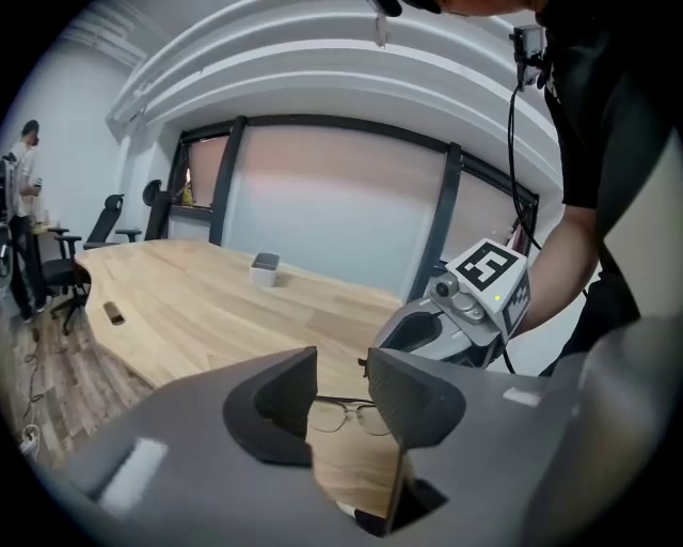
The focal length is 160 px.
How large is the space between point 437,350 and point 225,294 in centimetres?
50.3

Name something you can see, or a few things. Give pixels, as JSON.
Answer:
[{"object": "glasses", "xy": [348, 417]}]

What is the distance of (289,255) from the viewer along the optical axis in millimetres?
1226

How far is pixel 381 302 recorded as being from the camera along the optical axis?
2.106 feet

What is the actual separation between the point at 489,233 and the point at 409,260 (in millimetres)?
787

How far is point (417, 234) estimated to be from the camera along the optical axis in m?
1.09

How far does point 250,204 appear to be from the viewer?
117.1 cm

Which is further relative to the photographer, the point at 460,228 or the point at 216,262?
the point at 460,228

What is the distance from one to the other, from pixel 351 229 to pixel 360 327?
839mm

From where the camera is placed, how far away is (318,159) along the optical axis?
1.04 m

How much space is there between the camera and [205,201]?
4.227ft

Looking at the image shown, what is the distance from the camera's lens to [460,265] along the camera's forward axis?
0.528 ft

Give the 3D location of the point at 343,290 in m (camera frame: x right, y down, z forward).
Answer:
(0.010, 0.082, 0.681)

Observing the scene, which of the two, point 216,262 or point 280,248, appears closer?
point 216,262

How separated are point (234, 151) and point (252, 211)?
0.56 metres

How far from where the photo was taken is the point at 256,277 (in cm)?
50.1

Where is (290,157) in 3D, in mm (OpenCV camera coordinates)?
(-383, -868, 1055)

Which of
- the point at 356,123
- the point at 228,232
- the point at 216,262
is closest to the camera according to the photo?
the point at 216,262
